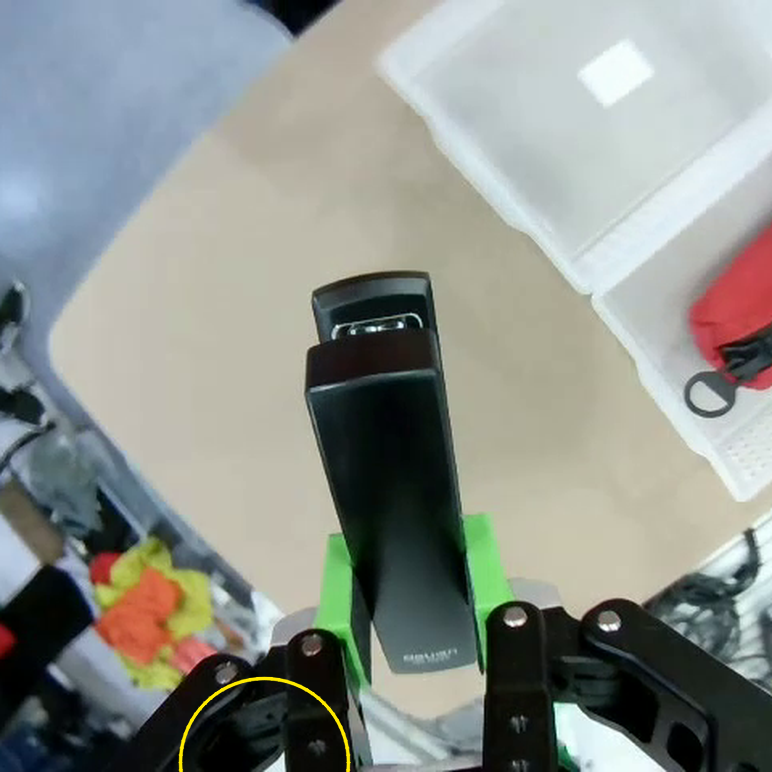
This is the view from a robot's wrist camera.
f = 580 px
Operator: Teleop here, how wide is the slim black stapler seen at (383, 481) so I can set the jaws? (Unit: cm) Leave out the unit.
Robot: 2.6
